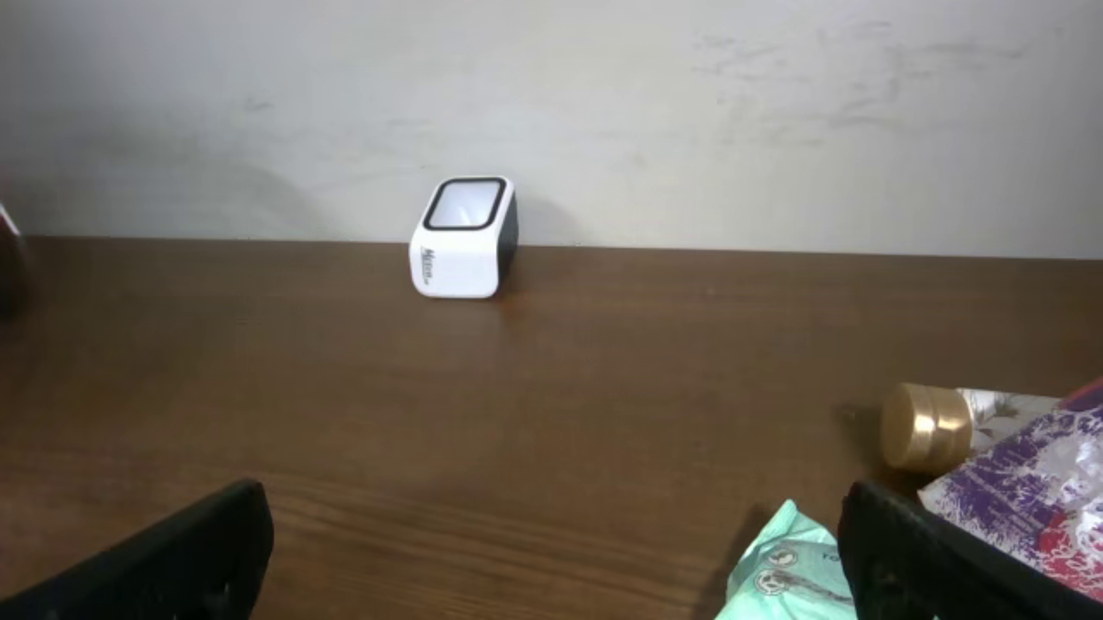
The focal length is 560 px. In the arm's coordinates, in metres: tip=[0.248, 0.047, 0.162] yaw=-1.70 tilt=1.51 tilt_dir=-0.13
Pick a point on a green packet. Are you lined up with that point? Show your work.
Green packet: pixel (786, 582)
Spot straight below the gripper: below the picture
Offset right in the picture ≈ 0.087 m
Offset up in the picture ≈ 0.081 m
Picture right, in the arm's axes = (cos(yaw), sin(yaw)) = (cos(-1.70), sin(-1.70)) = (-0.129, -0.992)
Picture up, in the arm's axes = (-sin(yaw), cos(yaw)) = (0.992, -0.129)
Move = offset right × picture right + offset up × picture up = 0.087 × (-0.129, -0.992) + 0.081 × (0.992, -0.129) = (0.069, -0.097) m
Goal = tip + move = (0.248, 0.047) + (0.069, -0.097) = (0.317, -0.050) m
Length of the move = √(0.069² + (-0.097)²) = 0.119 m
Lined up (within 0.02 m)? 0.119 ≥ 0.02, so no
